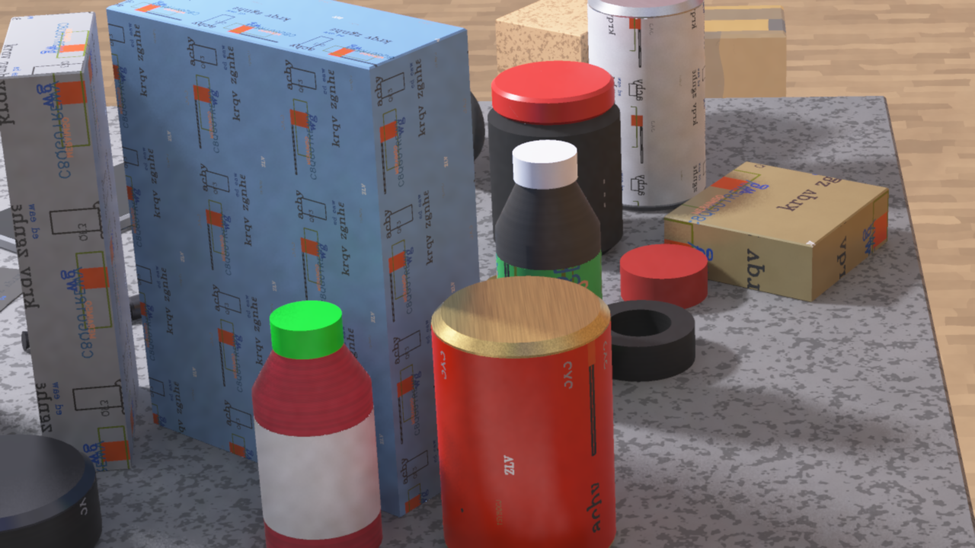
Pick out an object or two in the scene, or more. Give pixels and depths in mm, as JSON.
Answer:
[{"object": "cap", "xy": [664, 275], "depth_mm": 1206}]

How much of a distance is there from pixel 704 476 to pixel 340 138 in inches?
9.11

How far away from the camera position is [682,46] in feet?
4.26

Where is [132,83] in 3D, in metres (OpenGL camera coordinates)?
(-0.159, 0.085, -1.039)

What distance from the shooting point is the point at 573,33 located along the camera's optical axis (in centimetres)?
134.4

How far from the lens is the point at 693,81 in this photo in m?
1.31

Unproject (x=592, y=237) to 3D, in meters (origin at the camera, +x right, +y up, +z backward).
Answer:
(0.049, 0.017, -1.088)

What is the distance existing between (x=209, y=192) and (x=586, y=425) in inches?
8.19

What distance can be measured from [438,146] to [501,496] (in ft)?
0.50

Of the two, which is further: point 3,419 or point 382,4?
point 382,4

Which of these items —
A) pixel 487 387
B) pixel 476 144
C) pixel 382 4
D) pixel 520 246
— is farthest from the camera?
pixel 382 4

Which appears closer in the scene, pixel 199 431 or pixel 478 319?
pixel 478 319

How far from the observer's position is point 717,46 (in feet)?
9.86

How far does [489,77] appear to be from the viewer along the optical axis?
4.14 meters

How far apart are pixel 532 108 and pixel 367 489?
1.038ft

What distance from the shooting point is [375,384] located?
100.2 centimetres

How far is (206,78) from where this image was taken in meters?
1.01

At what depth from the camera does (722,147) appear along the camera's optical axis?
1.43 metres
